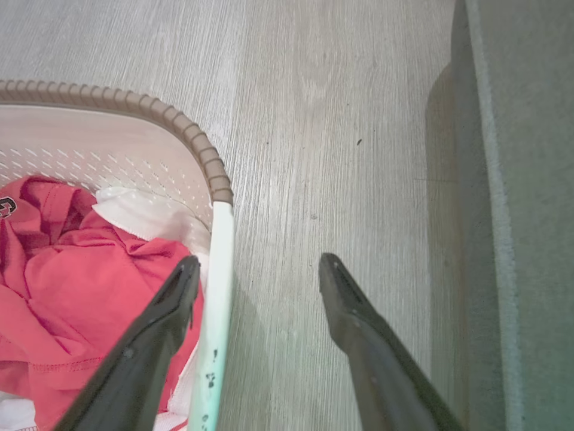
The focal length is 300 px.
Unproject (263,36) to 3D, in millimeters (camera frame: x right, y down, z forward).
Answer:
(-32, -240, 391)

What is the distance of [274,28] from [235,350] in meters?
0.401

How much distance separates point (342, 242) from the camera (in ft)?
1.024

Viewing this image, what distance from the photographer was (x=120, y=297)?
0.220 metres

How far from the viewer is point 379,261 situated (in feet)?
1.010

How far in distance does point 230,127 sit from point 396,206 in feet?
0.683

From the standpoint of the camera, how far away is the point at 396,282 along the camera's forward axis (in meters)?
0.302

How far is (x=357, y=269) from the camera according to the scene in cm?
30.5

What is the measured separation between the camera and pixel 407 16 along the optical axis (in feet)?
1.322

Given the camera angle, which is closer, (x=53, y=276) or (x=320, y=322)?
(x=53, y=276)

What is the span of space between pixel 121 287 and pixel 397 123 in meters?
0.334

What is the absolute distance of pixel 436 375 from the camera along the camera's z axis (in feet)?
0.903

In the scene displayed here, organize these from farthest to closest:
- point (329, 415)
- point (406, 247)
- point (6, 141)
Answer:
point (406, 247) → point (329, 415) → point (6, 141)

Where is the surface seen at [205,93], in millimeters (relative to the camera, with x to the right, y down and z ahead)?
(-103, -154, 362)

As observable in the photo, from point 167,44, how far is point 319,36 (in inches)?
8.10

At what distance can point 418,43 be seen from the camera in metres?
0.390

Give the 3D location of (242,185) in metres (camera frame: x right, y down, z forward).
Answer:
(-0.050, -0.034, 0.328)

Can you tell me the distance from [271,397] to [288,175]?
22.0cm

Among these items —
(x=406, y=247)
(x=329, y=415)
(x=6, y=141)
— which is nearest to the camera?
(x=6, y=141)

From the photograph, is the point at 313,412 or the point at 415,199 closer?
the point at 313,412

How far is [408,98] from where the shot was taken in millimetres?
364

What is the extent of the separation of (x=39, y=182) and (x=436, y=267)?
0.372m
